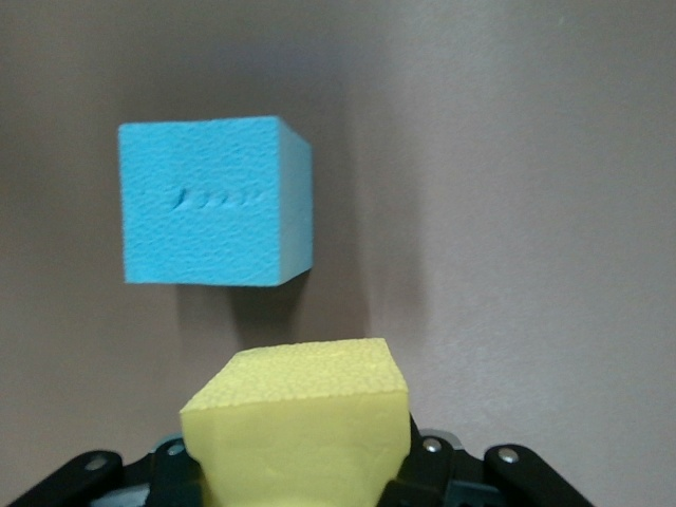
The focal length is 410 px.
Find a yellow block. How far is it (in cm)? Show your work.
Position in the image: (301, 425)
Edges: (184, 434), (408, 420)
Apparent span = √((408 − 184)² + (434 − 420)²) = 224 px
True span ≈ 5.7 cm
Depth = focal length × true span / apparent span = 410 × 5.7 / 224 = 10.4 cm
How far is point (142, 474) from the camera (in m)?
0.11
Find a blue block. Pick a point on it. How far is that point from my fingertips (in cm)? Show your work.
Where the fingertips would meet: at (313, 404), depth ≈ 16.4 cm
Blue block: at (217, 190), depth ≈ 14.0 cm
Forward = object depth − fingertip depth = 14.0 − 16.4 = -2.4 cm
Right of the fingertips ≈ -3.2 cm
Down from the fingertips ≈ -8.2 cm
Straight-line distance = √(forward² + right² + down²) = √((-2.4)² + (-3.2)² + (-8.2)²) = 9.1 cm
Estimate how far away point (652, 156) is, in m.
0.18
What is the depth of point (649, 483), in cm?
19.4
